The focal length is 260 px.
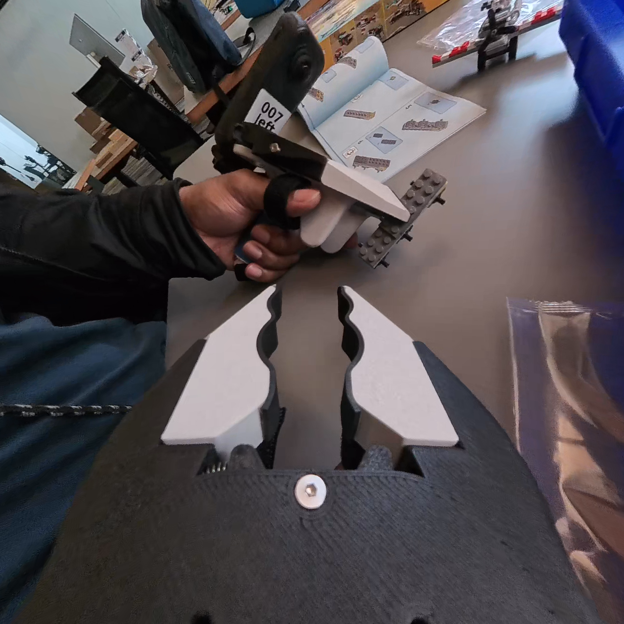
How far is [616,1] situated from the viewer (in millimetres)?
176

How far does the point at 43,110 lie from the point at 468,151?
7.22 metres

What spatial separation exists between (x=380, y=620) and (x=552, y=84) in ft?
1.14

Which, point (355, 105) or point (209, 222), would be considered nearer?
point (209, 222)

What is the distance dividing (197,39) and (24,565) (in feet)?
4.07

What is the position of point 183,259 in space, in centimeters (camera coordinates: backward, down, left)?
(-24.9, -5.0, 12.3)

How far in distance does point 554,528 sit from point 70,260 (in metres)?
0.35

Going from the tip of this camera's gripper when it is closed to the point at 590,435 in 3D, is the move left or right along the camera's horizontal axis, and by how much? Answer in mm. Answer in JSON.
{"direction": "right", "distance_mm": 124}

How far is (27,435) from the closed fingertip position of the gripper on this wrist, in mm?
195

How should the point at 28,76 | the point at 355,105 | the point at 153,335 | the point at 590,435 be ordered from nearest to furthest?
the point at 590,435
the point at 153,335
the point at 355,105
the point at 28,76

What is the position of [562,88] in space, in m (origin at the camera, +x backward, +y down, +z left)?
(-0.208, -0.178, -0.199)

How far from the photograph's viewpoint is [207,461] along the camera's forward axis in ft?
0.20

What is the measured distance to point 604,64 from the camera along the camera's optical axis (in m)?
0.14

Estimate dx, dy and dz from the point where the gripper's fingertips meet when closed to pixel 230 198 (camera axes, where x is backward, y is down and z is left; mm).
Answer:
(-59, -77, 64)

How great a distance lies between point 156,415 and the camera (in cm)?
6.8

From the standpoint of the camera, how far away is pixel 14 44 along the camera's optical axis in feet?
13.18

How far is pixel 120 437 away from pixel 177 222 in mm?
216

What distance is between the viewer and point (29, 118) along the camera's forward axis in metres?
4.50

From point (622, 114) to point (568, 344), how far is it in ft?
0.38

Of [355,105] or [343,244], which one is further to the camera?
[355,105]

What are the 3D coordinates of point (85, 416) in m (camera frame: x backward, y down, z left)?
(-0.188, 0.075, 0.162)

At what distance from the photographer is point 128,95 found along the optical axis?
114.2 cm

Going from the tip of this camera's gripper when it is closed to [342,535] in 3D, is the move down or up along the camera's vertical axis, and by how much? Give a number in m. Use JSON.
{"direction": "down", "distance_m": 0.053}

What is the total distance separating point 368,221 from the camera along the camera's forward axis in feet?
0.79

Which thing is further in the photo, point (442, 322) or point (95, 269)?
point (95, 269)

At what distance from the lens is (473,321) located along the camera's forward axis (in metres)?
0.16

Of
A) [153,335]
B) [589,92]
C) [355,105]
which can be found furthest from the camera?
[355,105]
